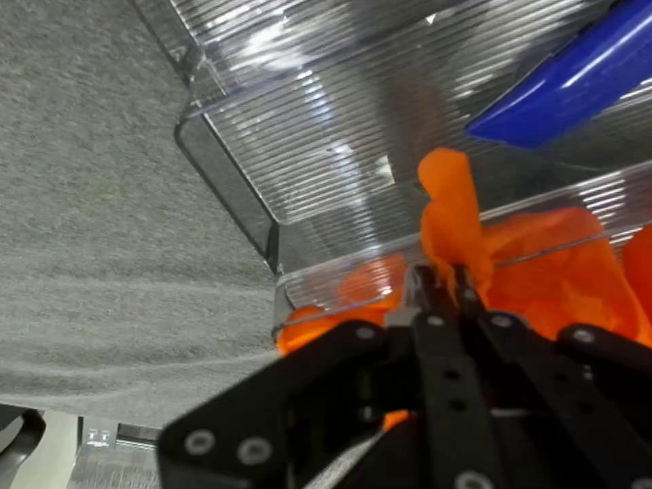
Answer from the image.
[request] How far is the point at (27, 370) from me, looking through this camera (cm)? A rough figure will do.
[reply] It's roughly 40 centimetres from the lens.
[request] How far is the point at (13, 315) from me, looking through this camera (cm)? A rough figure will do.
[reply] It's roughly 35 centimetres from the lens.
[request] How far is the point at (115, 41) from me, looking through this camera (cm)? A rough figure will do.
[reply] It's roughly 22 centimetres from the lens.
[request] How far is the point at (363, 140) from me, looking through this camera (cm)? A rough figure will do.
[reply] It's roughly 23 centimetres from the lens.
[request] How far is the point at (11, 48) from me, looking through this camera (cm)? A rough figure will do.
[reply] It's roughly 22 centimetres from the lens.
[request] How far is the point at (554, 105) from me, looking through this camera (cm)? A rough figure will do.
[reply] It's roughly 19 centimetres from the lens.
